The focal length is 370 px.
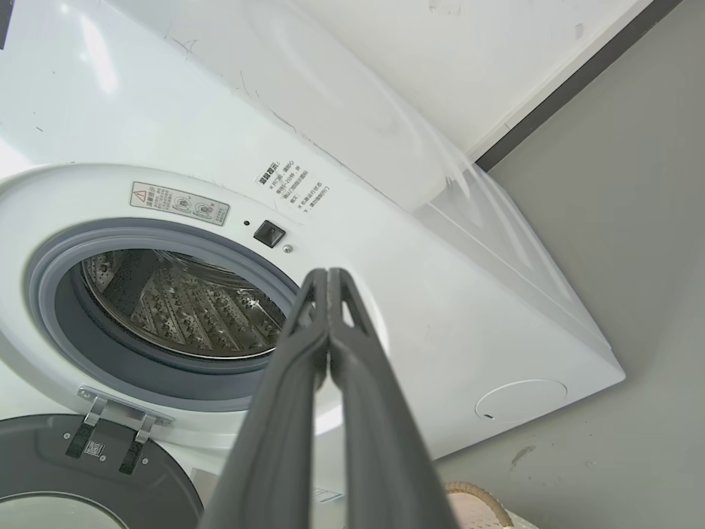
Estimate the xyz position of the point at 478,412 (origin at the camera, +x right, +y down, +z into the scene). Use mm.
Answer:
(166, 197, 508)

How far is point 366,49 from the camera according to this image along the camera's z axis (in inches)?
29.24

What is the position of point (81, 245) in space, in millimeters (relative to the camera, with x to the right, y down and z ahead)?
(-257, -18, 328)

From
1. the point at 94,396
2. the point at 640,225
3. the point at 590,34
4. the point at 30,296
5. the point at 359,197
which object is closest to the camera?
the point at 359,197

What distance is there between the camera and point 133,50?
21.2 centimetres

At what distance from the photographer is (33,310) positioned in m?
0.387

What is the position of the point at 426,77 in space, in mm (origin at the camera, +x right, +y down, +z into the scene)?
(154, -397, 785)

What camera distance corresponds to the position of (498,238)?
470mm

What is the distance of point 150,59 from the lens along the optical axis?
0.216 m

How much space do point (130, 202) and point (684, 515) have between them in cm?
62.3

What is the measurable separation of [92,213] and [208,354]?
36.3 cm

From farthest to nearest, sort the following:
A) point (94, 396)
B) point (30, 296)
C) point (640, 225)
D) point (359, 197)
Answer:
point (640, 225) > point (94, 396) > point (30, 296) > point (359, 197)

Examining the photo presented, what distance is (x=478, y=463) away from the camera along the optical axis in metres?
0.585

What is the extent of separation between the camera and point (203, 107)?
23.5 cm

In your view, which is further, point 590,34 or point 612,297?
point 590,34

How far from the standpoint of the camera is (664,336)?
48.1cm

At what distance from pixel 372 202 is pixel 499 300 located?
16.9cm

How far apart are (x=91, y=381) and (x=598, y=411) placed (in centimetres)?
68.5

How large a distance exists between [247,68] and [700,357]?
22.40 inches

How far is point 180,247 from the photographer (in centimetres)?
33.0

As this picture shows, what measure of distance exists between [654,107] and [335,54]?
550mm

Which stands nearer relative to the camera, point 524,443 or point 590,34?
point 524,443

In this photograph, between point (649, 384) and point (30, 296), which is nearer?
point (30, 296)
